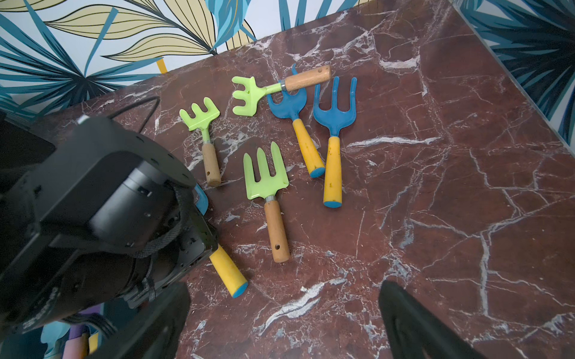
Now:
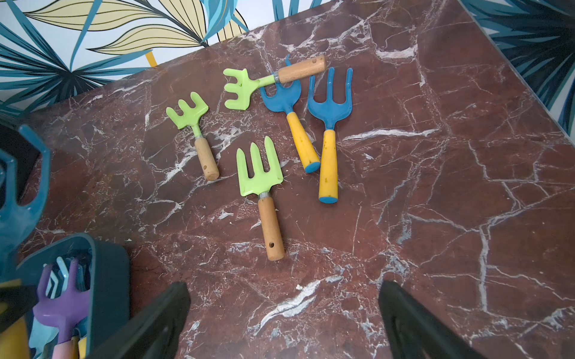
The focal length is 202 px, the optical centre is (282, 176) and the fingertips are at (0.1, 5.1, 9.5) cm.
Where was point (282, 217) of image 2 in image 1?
[287, 220]
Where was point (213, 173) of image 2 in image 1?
[215, 179]
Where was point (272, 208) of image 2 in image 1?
[278, 211]
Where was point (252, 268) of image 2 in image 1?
[257, 270]
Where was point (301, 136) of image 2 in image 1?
[307, 142]
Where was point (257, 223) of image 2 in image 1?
[263, 226]
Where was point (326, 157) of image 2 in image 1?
[330, 163]
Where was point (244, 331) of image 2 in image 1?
[249, 331]
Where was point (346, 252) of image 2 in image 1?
[350, 256]
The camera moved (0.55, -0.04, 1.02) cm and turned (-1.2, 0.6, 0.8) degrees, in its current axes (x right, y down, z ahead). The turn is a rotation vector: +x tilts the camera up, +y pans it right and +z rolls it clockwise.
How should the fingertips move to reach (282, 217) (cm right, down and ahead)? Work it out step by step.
Same point in image 1: (287, 220)
Lens distortion: small
Corrected for the turn = (287, 220) rotated by (1.2, -0.6, -0.8) degrees = (285, 216)
Parallax in x = 285 - 282 = 3 px, too small to triangulate
Estimated depth ≈ 29.8 cm
Right of the camera ≈ 0.1 cm
Down from the camera ≈ 5.6 cm
From the fingertips = (right, down, depth) - fingertips = (0.1, 5.6, 29.8) - (0.1, 5.1, 9.5) = (0.0, 0.5, 20.3) cm
Would closing now pinch that exact spot? no
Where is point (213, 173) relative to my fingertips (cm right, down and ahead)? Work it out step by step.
Same point in image 1: (215, 179)
Lens distortion: small
Corrected for the turn = (215, 179) rotated by (1.2, -0.6, -0.8) degrees = (213, 176)
Parallax in y = 176 - 173 = 3 px, too small to triangulate
Estimated depth ≈ 33.0 cm
Right of the camera = (x - centre x) · depth / focal length = (213 - 282) · 33.0 / 202 = -11.3 cm
Down from the camera = (y - centre y) · depth / focal length = (173 - 176) · 33.0 / 202 = -0.5 cm
From the fingertips = (right, down, depth) - fingertips = (-11.3, -0.5, 33.0) - (0.1, 5.1, 9.5) = (-11.4, -5.6, 23.5) cm
Would closing now pinch that exact spot? no
